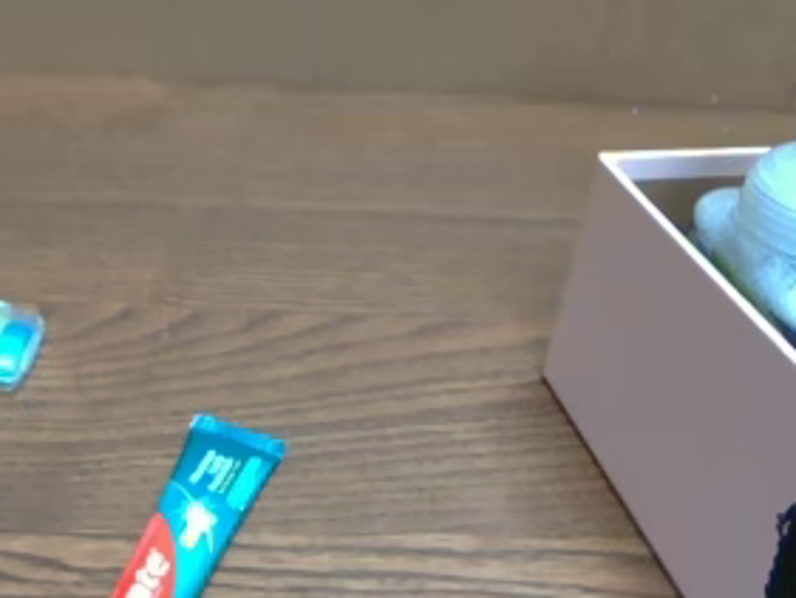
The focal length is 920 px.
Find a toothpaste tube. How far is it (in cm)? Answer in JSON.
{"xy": [230, 457], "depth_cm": 31.5}
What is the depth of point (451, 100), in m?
0.618
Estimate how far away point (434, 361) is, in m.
0.383
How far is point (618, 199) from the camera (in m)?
0.317
